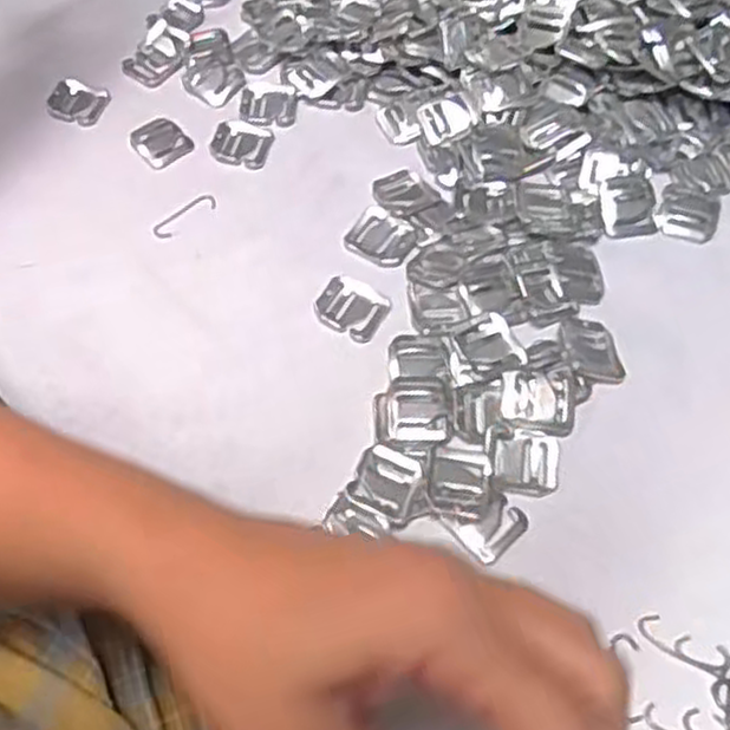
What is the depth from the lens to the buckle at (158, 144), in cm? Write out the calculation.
Edges: (139, 156), (181, 128)
True size parallel to the image plane ≈ 3.1 cm
Size in the image = √((181 − 139)² + (156 − 128)²) = 50 px
Focal length ≈ 880 px
Distance = focal length × true size ÷ size in the image = 880 × 3.1 ÷ 50 = 54.6 cm
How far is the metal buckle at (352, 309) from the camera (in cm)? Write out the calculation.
Edges: (323, 288), (379, 327)
True size parallel to the image plane ≈ 3.7 cm
Size in the image = √((379 − 323)² + (327 − 288)²) = 68 px
Distance = focal length × true size ÷ size in the image = 880 × 3.7 ÷ 68 = 47.9 cm
